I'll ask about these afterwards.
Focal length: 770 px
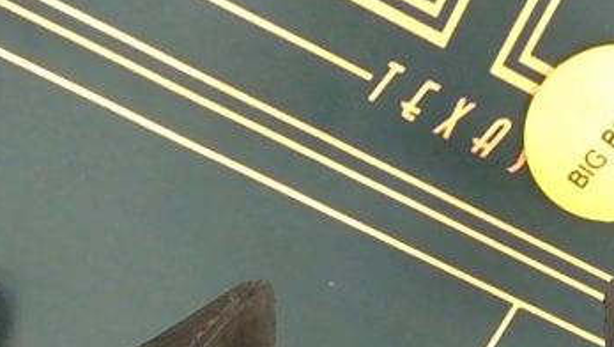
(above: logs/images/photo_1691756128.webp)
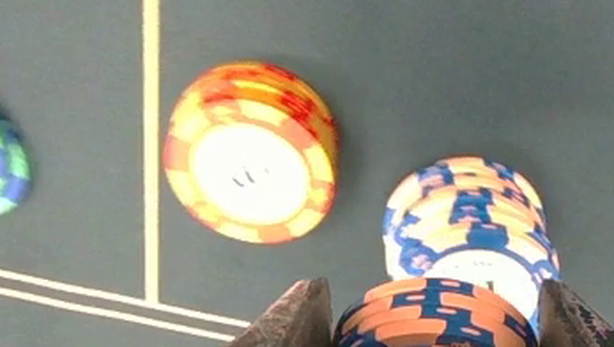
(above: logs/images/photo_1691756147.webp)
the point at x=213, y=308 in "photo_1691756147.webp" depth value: 240 mm
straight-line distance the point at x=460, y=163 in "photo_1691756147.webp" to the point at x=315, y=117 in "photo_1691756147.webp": 37 mm
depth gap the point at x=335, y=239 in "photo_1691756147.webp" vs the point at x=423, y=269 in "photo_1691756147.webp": 45 mm
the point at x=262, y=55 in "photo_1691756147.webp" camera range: 191 mm
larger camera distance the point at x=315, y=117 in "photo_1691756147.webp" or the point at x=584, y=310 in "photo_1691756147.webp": the point at x=315, y=117 in "photo_1691756147.webp"
